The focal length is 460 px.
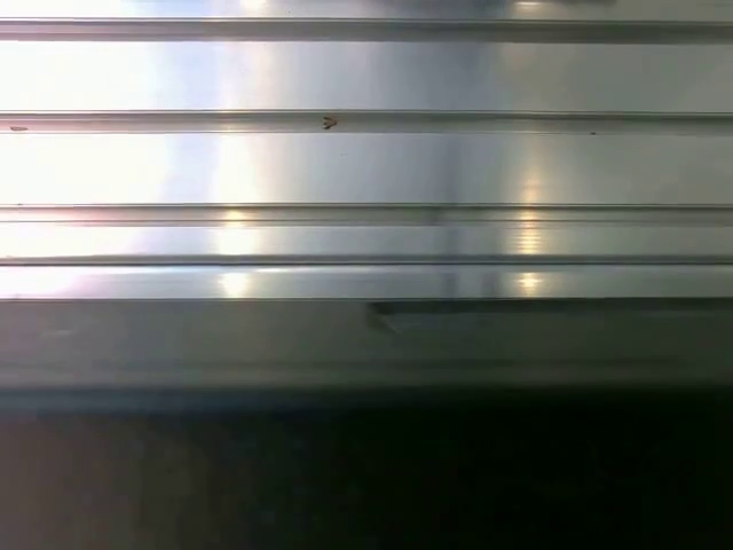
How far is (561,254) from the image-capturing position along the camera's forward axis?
0.22m

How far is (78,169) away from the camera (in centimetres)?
20.4

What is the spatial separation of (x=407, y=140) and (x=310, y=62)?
54 millimetres

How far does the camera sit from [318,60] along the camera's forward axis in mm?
197

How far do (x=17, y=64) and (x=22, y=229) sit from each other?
0.07 metres

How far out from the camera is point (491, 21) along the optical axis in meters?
0.20

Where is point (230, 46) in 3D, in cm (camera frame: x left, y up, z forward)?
(5.8, 10.1, 19.6)

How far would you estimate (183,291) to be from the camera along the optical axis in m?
0.21

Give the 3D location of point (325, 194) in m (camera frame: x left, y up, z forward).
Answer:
(0.017, 0.040, 0.209)

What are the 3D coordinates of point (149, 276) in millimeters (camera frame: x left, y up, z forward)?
(101, 2, 214)

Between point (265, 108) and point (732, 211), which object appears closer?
point (265, 108)

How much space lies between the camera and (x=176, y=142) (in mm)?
204

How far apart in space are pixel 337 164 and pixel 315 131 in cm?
1.8

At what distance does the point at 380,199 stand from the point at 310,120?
0.157 ft

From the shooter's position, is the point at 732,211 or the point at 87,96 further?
the point at 732,211

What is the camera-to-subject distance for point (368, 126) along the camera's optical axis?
0.21 m

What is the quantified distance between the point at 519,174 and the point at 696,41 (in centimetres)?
9.5

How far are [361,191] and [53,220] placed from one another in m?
0.14

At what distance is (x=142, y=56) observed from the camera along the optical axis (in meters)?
0.20

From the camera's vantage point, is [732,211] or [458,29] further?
[732,211]

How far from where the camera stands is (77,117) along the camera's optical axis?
0.20 meters
